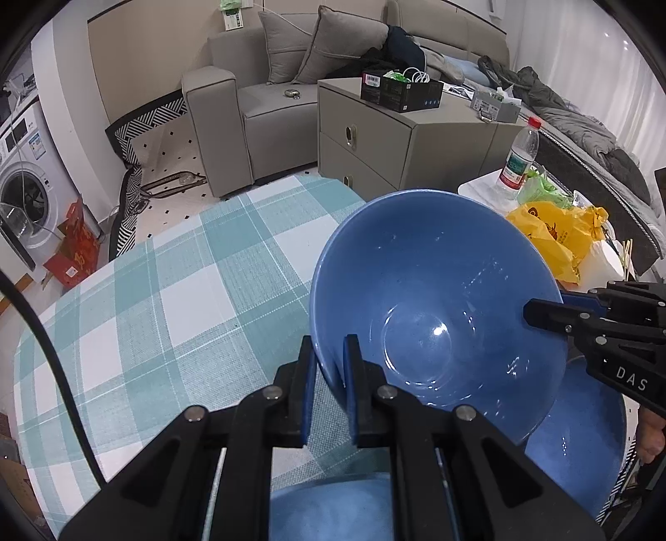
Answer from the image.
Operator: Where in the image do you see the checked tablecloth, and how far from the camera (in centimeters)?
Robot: 167,291, 24.7 cm
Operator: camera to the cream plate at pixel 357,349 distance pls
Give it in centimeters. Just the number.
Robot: No cream plate in view.
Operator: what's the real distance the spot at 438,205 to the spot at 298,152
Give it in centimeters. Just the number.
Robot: 99.3
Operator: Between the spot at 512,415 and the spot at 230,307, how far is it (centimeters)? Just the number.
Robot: 25.2
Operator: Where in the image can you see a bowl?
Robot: 437,300
